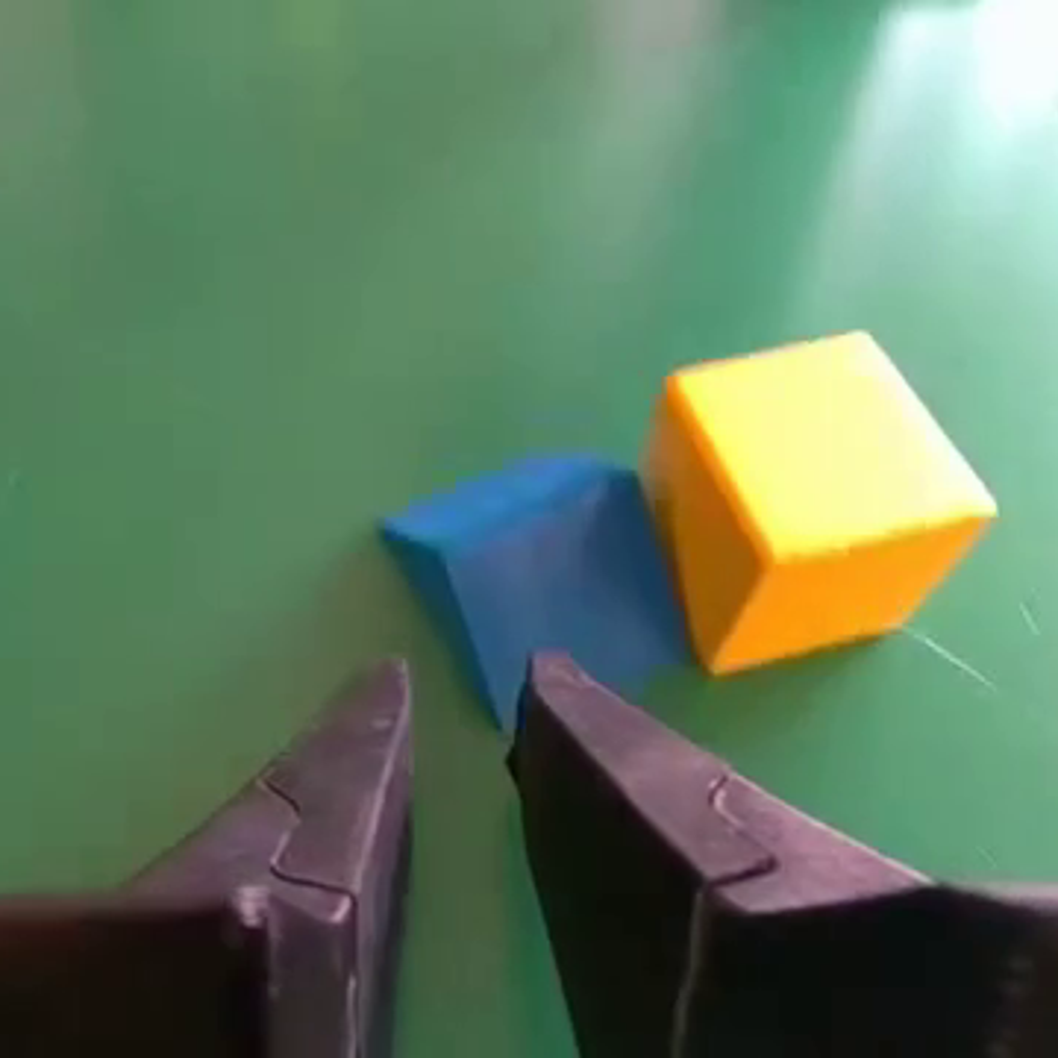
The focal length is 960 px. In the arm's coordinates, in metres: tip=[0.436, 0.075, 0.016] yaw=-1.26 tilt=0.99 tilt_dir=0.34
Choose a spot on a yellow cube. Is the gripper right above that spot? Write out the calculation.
Yellow cube: at (809, 489)
Going straight down, the gripper lands at: (476, 759)
Offset right in the picture ≈ 0.039 m
Offset up in the picture ≈ 0.019 m
Picture right, in the arm's axes = (cos(yaw), sin(yaw)) = (cos(-1.26), sin(-1.26)) = (0.306, -0.952)
Picture up, in the arm's axes = (-sin(yaw), cos(yaw)) = (0.952, 0.306)
Move = offset right × picture right + offset up × picture up = 0.039 × (0.306, -0.952) + 0.019 × (0.952, 0.306) = (0.030, -0.031) m
Target = tip + move = (0.436, 0.075) + (0.030, -0.031) = (0.466, 0.044) m
Distance to move = √(0.030² + (-0.031)²) = 0.043 m
Lined up (within 0.02 m)? 0.043 ≥ 0.02, so no
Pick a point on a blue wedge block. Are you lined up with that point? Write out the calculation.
Blue wedge block: at (536, 568)
Going straight down, the gripper lands at: (476, 759)
Offset right in the picture ≈ 0.009 m
Offset up in the picture ≈ 0.021 m
Picture right, in the arm's axes = (cos(yaw), sin(yaw)) = (cos(-1.26), sin(-1.26)) = (0.306, -0.952)
Picture up, in the arm's axes = (-sin(yaw), cos(yaw)) = (0.952, 0.306)
Move = offset right × picture right + offset up × picture up = 0.009 × (0.306, -0.952) + 0.021 × (0.952, 0.306) = (0.023, -0.002) m
Target = tip + move = (0.436, 0.075) + (0.023, -0.002) = (0.459, 0.073) m
Distance to move = √(0.023² + (-0.002)²) = 0.023 m
Lined up (within 0.02 m)? 0.023 ≥ 0.02, so no
